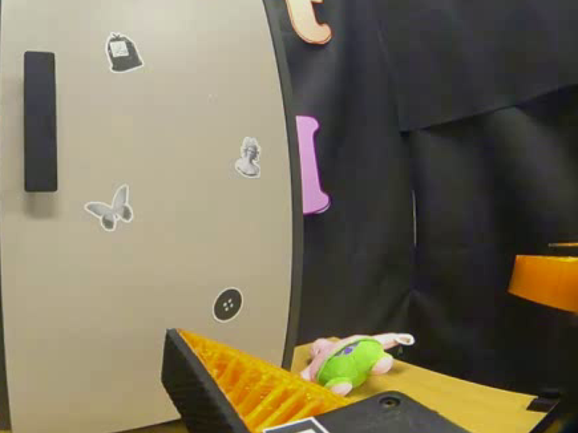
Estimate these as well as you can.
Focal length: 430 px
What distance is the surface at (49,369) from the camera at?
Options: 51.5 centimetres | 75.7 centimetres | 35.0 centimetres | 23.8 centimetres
35.0 centimetres
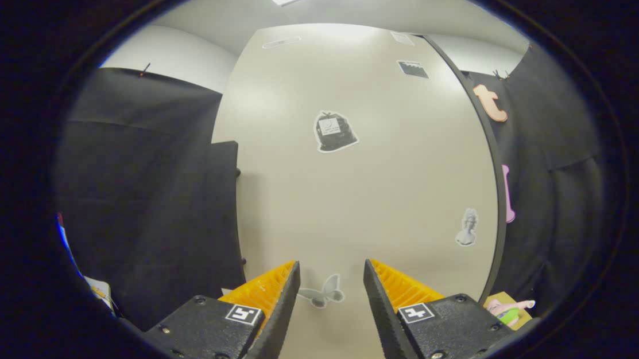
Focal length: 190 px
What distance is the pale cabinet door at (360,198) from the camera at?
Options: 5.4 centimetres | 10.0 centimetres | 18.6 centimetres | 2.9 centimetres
18.6 centimetres
